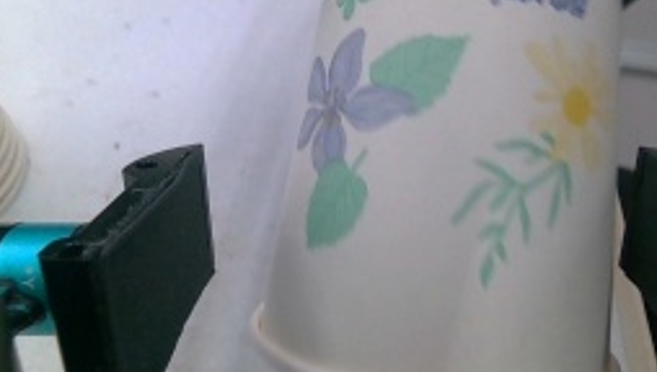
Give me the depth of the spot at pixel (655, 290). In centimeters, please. Roughly 9.0 centimeters.
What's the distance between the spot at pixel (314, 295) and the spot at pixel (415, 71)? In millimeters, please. It's about 39 millimeters.
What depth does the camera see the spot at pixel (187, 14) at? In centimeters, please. Roughly 29.7 centimeters.
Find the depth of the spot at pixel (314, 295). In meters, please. About 0.091 meters.
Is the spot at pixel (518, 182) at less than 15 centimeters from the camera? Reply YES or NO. YES
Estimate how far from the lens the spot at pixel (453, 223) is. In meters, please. The spot at pixel (453, 223) sits about 0.084 meters away.
